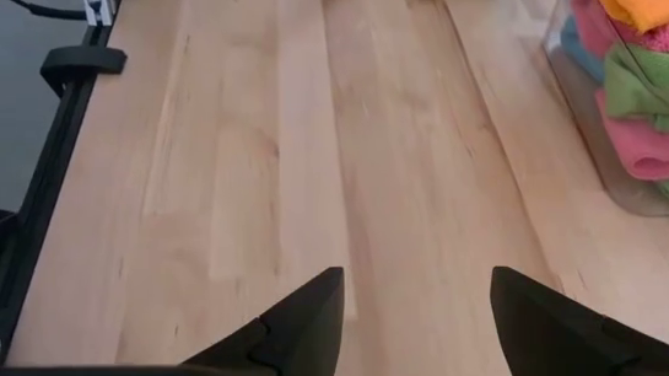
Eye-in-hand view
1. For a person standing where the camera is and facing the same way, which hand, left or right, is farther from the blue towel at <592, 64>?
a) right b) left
b
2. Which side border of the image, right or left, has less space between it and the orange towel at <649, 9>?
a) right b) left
a
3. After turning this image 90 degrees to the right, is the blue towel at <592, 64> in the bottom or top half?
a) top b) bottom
b
